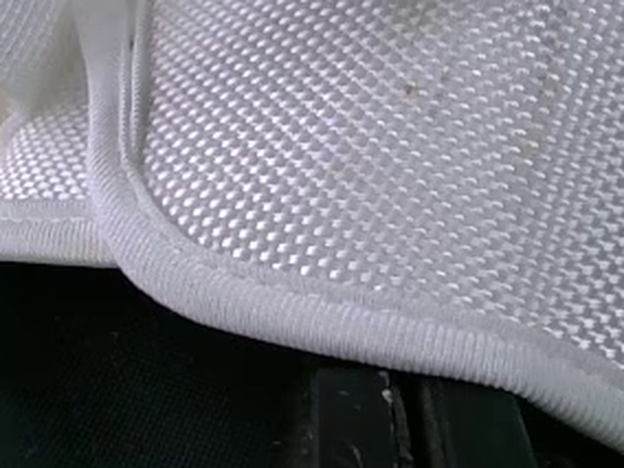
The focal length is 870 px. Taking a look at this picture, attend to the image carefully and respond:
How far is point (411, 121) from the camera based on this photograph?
0.279ft

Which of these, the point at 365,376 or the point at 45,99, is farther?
the point at 45,99

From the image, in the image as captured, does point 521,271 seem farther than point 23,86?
No

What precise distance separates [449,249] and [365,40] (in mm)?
27

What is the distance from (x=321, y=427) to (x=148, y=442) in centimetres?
3.6

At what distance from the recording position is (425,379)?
7.3cm

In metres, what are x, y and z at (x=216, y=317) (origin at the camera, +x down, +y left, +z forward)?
(0.008, 0.009, 0.080)

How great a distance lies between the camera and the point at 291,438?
0.231 ft

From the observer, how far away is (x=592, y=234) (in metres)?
0.08

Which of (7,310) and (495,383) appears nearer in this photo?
(495,383)

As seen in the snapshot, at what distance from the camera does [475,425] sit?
2.68 inches

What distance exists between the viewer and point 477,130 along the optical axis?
8.4cm

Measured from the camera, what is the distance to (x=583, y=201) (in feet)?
0.27

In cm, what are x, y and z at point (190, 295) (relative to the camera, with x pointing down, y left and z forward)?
(0.6, 1.1, 8.2)

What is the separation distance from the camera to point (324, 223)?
3.12 inches

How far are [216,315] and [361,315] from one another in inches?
0.56

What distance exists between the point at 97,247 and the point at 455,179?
40 mm

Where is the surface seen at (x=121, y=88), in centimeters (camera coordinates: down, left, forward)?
(-1.7, 2.2, 10.1)

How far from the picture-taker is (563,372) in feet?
0.24

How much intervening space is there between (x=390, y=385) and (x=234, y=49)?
44mm
